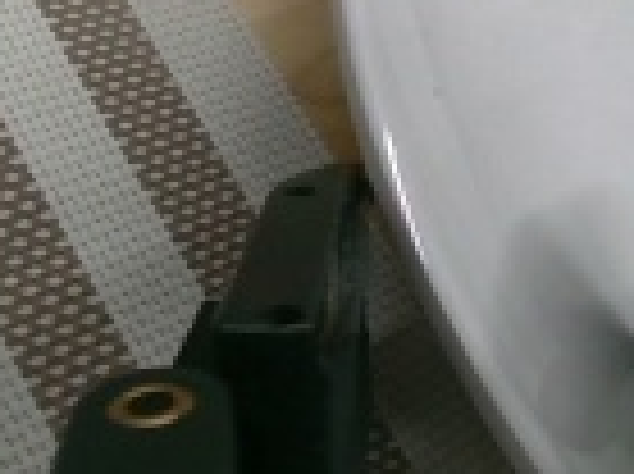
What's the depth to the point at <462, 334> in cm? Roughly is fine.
9 cm

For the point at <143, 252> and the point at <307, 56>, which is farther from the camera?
the point at <307, 56>

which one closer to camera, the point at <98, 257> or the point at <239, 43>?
the point at <98, 257>

